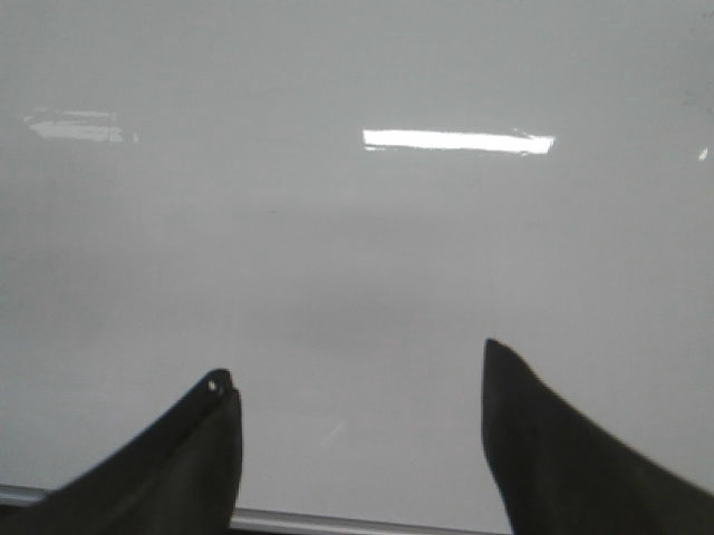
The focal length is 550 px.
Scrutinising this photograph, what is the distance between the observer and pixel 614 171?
380 mm

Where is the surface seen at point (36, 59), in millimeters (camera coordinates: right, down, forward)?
(-236, -145, 413)

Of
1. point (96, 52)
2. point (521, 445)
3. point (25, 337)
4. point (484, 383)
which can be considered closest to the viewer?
point (521, 445)

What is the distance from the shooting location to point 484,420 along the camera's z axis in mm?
117

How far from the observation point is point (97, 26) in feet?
1.332

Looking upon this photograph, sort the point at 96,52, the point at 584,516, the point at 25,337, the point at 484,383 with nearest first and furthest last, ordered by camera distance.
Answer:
the point at 584,516, the point at 484,383, the point at 96,52, the point at 25,337

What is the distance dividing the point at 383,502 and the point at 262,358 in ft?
0.483

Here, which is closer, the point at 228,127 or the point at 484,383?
the point at 484,383

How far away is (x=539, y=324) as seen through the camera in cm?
39.9

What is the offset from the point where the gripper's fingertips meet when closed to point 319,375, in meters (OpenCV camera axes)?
(-0.029, 0.060, 0.304)

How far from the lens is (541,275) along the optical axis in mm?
394

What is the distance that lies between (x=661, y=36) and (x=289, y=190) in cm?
27.2

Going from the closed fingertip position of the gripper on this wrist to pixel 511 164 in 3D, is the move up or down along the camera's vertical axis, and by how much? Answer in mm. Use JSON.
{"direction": "up", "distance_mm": 95}

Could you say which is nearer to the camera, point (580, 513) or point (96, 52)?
point (580, 513)

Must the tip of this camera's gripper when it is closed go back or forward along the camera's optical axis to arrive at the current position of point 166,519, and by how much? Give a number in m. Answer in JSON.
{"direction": "back", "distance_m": 0.040}

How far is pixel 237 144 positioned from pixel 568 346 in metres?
0.283

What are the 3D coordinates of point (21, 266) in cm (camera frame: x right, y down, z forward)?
(-26.1, 1.0, 43.7)

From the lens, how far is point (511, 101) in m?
0.382

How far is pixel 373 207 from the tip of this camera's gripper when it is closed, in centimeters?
29.2

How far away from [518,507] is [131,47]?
1.353 ft

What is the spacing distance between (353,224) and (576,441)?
1.077 feet

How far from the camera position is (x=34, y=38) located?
1.349 feet

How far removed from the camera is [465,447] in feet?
1.366

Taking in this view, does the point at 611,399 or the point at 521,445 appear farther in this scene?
the point at 611,399

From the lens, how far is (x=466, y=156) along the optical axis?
0.389 meters

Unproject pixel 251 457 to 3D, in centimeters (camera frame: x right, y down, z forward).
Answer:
(-8.0, 16.0, 43.7)

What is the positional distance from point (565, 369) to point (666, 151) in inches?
6.55
